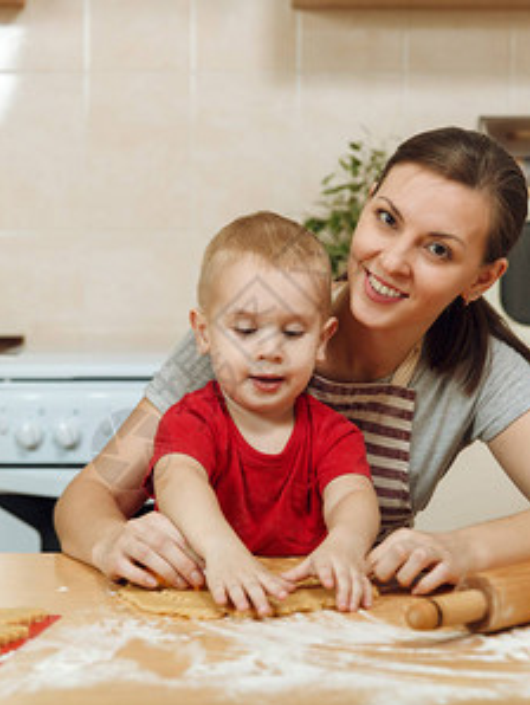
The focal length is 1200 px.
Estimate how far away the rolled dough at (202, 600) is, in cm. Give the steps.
Endpoints: (119, 599), (329, 589)
Actual span ≈ 18.1 cm
Span in the image = sqrt((329 - 119)^2 + (599 - 589)^2) = 210 px
Distance = focal length * actual span / span in the image = 1200 * 18.1 / 210 = 103.4 cm
